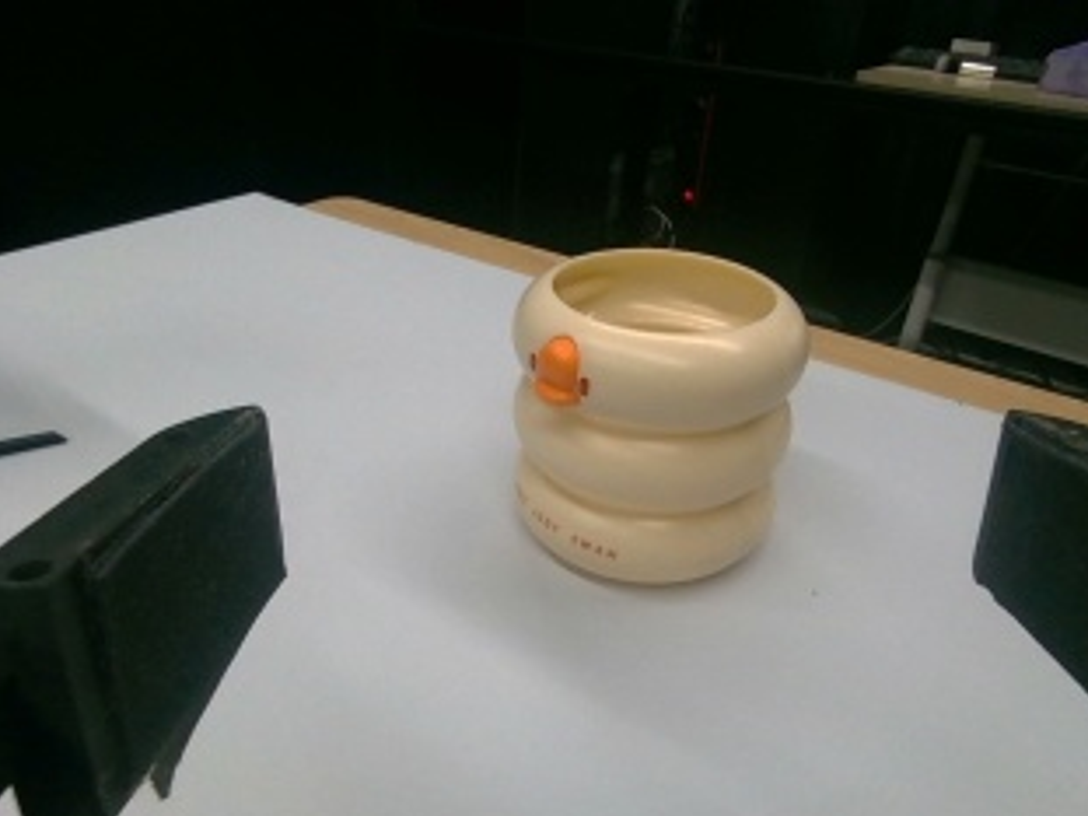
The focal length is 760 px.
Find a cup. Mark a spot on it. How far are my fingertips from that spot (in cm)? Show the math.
Where the fingertips would meet: pixel (625, 464), depth ≈ 11.2 cm
Cup: pixel (662, 337), depth ≈ 23.2 cm
Ahead = object depth - fingertip depth = 23.2 - 11.2 = 12.0 cm
Right of the fingertips ≈ 2.1 cm
Down from the fingertips ≈ -3.1 cm
Distance = sqrt(ahead^2 + right^2 + down^2) = sqrt(12.0^2 + 2.1^2 + (-3.1)^2) = 12.6 cm
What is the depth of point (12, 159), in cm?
112.2
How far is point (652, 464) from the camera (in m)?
0.244
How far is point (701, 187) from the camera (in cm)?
198.0
